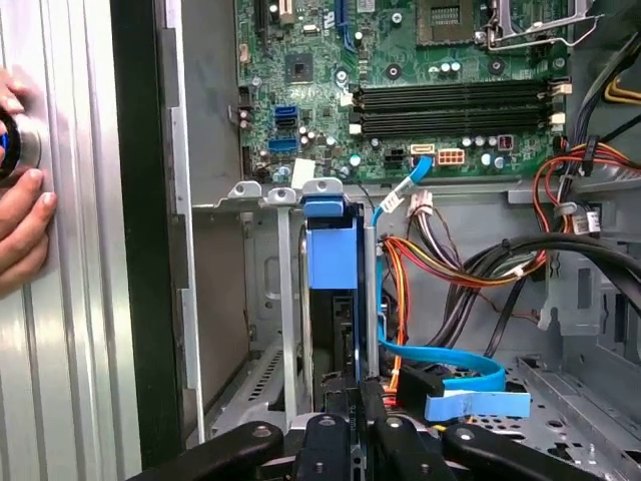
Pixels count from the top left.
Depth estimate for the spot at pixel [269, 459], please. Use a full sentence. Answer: From the lens, the spot at pixel [269, 459] is about 0.103 m away.
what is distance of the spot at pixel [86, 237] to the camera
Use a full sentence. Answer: From where the picture was taken, the spot at pixel [86, 237] is about 0.352 m away.
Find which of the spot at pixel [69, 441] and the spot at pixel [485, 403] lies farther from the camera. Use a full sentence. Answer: Between the spot at pixel [485, 403] and the spot at pixel [69, 441], the one that lies farther from the camera is the spot at pixel [69, 441].
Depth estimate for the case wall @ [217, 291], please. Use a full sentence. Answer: Seen from the camera, the case wall @ [217, 291] lies at a depth of 0.264 m.
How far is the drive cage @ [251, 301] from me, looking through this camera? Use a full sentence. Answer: The distance between the lens and the drive cage @ [251, 301] is 0.337 m.
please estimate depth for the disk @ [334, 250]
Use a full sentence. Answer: From the viewpoint of this photo, the disk @ [334, 250] is 0.172 m away.
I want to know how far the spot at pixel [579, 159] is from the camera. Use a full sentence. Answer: In this image, the depth of the spot at pixel [579, 159] is roughly 0.257 m.
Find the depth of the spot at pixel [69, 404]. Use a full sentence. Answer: The depth of the spot at pixel [69, 404] is 0.365 m.
